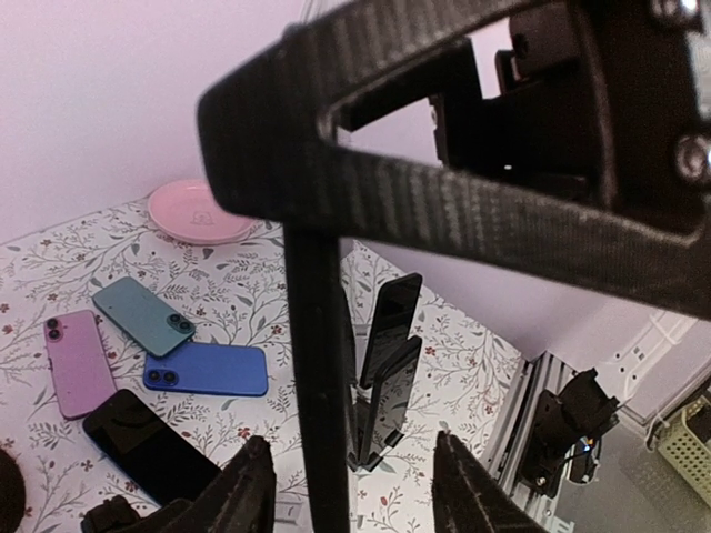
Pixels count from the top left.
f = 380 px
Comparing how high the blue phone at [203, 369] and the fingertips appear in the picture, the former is higher.
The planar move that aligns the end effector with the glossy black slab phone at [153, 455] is 0.192 meters to the left and 0.211 meters down.
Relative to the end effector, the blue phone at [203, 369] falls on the left.
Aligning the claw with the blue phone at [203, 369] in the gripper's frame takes 0.173 meters to the left and 0.200 meters down.
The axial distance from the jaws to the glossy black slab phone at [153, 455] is 0.126 meters.
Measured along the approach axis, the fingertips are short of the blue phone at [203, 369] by 0.250 meters.
